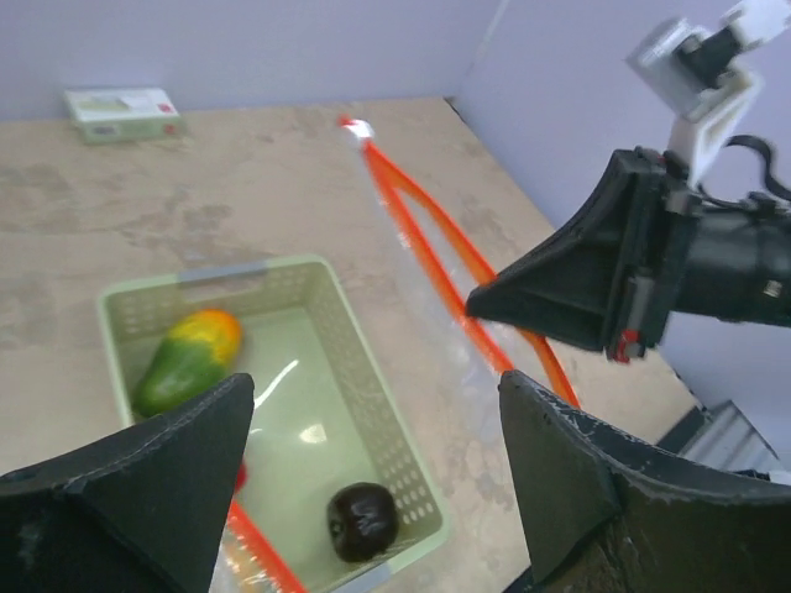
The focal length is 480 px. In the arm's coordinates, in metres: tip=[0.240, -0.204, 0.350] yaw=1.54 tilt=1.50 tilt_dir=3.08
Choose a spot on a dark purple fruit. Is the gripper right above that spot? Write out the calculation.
Dark purple fruit: pixel (361, 520)
Where the gripper would land: (244, 562)
Error right in the picture: about 0.082 m
Error up in the picture: about 0.027 m
Picture right, in the arm's axes = (cos(yaw), sin(yaw)) = (cos(1.54), sin(1.54)) = (0.031, 1.000)
Picture up, in the arm's axes = (-sin(yaw), cos(yaw)) = (-1.000, 0.031)
Move = error right * picture right + error up * picture up = 0.082 * (0.031, 1.000) + 0.027 * (-1.000, 0.031) = (-0.024, 0.083) m
Target = tip + move = (0.240, -0.204) + (-0.024, 0.083) = (0.216, -0.121) m
Length of the move = sqrt((-0.024)^2 + 0.083^2) = 0.086 m
Lined up (within 0.02 m)? 0.086 >= 0.02, so no
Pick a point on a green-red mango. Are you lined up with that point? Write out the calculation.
Green-red mango: pixel (187, 358)
Where the gripper would land: (244, 562)
Error right in the picture: about -0.082 m
Error up in the picture: about 0.142 m
Picture right, in the arm's axes = (cos(yaw), sin(yaw)) = (cos(1.54), sin(1.54)) = (0.031, 1.000)
Picture up, in the arm's axes = (-sin(yaw), cos(yaw)) = (-1.000, 0.031)
Move = error right * picture right + error up * picture up = -0.082 * (0.031, 1.000) + 0.142 * (-1.000, 0.031) = (-0.145, -0.078) m
Target = tip + move = (0.240, -0.204) + (-0.145, -0.078) = (0.095, -0.282) m
Length of the move = sqrt((-0.145)^2 + (-0.078)^2) = 0.165 m
Lined up (within 0.02 m)? 0.165 >= 0.02, so no
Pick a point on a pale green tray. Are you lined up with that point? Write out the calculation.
Pale green tray: pixel (367, 360)
Where the gripper would land: (244, 562)
Error right in the picture: about 0.073 m
Error up in the picture: about 0.162 m
Picture right, in the arm's axes = (cos(yaw), sin(yaw)) = (cos(1.54), sin(1.54)) = (0.031, 1.000)
Picture up, in the arm's axes = (-sin(yaw), cos(yaw)) = (-1.000, 0.031)
Move = error right * picture right + error up * picture up = 0.073 * (0.031, 1.000) + 0.162 * (-1.000, 0.031) = (-0.160, 0.078) m
Target = tip + move = (0.240, -0.204) + (-0.160, 0.078) = (0.080, -0.126) m
Length of the move = sqrt((-0.160)^2 + 0.078^2) = 0.178 m
Lined up (within 0.02 m)? 0.178 >= 0.02, so no
